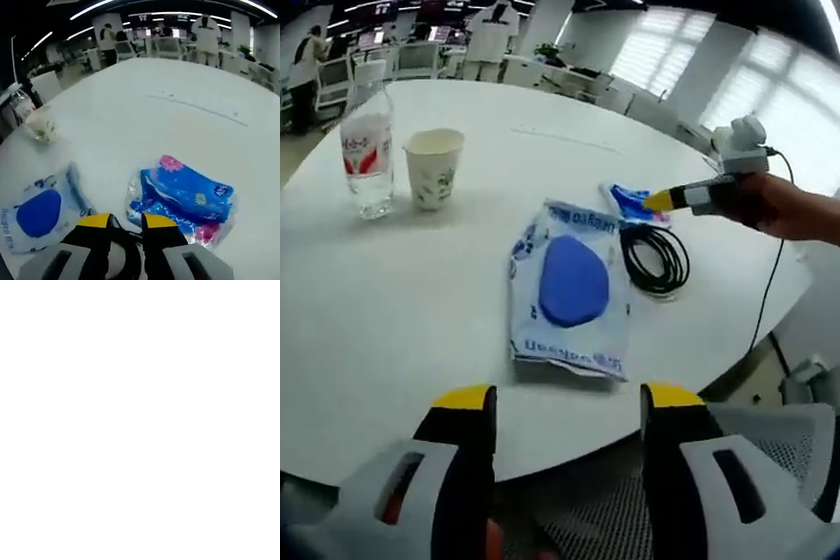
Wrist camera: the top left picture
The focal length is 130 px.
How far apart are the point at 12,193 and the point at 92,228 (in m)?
0.28

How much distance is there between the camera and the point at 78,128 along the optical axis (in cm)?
30.9

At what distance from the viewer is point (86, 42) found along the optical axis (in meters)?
3.27

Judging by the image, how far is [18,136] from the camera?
1.101ft

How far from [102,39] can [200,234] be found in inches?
131.76

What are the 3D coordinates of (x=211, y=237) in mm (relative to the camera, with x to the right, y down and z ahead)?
(97, 120, 119)

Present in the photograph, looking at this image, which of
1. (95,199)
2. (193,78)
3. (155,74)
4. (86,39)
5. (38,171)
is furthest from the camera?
(86,39)

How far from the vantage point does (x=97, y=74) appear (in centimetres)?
66.3

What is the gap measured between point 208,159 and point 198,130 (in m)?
0.07

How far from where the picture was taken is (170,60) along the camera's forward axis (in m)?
0.78

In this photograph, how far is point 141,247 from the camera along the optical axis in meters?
0.12

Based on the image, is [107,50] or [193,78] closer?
[193,78]

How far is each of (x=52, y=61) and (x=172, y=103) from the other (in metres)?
5.07

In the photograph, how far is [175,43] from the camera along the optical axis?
1.82 metres

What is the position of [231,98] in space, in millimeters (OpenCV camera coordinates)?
(324, -148, 370)

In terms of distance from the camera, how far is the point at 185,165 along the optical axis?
201 millimetres

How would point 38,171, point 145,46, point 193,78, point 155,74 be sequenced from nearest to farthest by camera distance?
point 38,171
point 193,78
point 155,74
point 145,46

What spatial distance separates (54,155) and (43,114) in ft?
0.32

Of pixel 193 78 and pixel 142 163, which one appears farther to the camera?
pixel 193 78

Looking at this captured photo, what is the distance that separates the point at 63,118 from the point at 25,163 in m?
0.18

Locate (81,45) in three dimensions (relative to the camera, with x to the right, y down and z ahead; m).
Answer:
(-1.801, -3.235, 3.342)

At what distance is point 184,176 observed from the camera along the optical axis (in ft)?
0.61

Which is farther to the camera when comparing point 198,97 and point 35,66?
point 35,66
